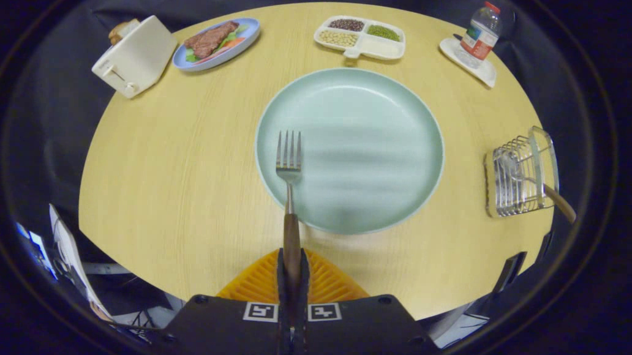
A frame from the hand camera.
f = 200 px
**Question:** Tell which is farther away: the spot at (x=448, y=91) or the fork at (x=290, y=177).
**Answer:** The spot at (x=448, y=91)

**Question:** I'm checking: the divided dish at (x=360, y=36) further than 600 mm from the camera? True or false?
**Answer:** False

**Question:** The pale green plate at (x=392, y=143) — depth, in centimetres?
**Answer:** 21.4 cm

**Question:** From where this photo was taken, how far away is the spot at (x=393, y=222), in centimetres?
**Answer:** 17.8 cm

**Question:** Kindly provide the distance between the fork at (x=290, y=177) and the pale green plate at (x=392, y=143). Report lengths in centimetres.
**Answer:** 12.5 cm

